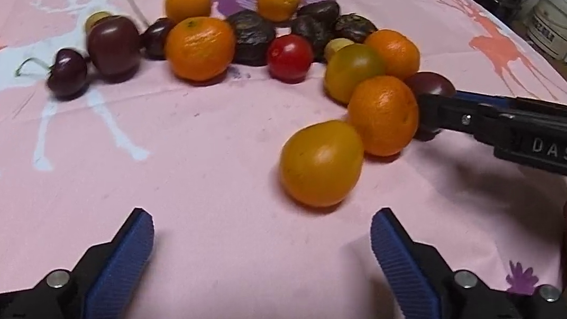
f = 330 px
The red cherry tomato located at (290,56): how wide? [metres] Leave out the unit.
0.029
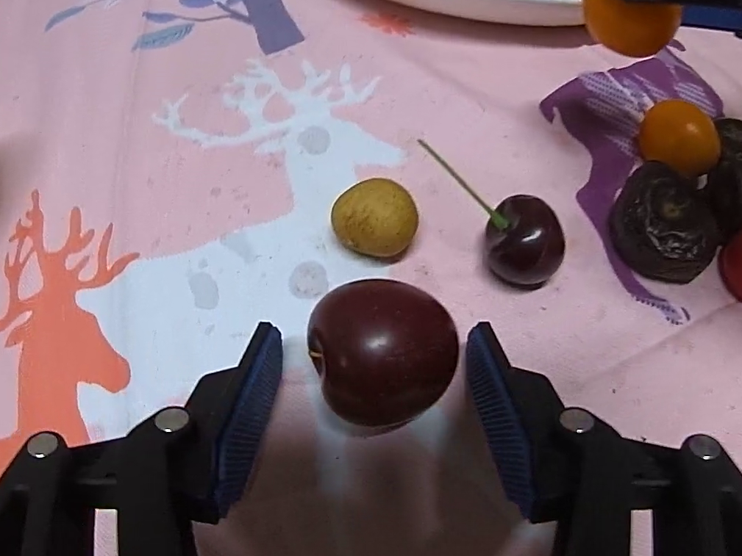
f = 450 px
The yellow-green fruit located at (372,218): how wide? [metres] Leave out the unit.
0.027
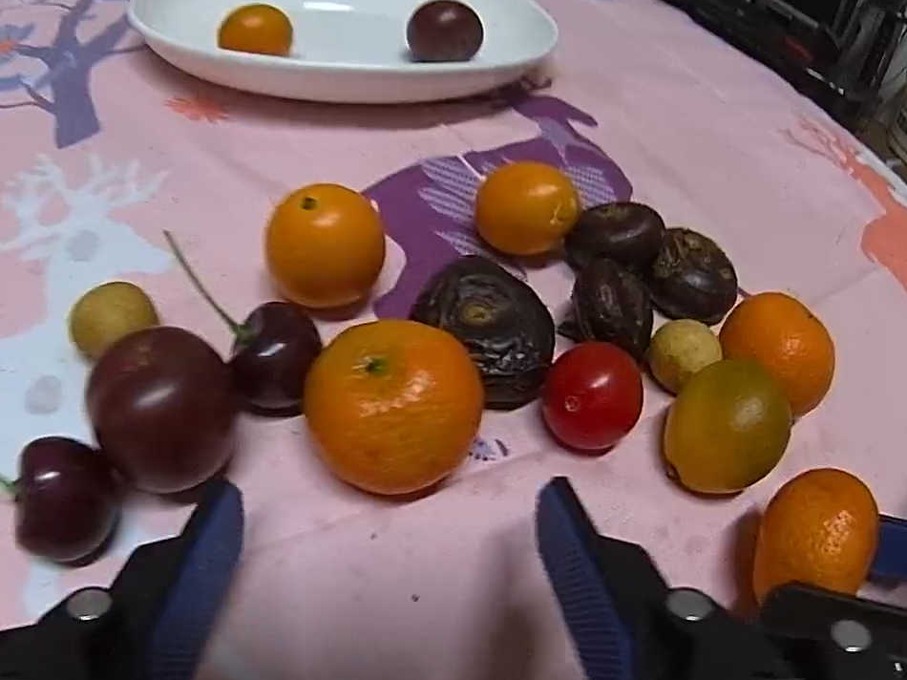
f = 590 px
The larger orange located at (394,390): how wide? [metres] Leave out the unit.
0.042
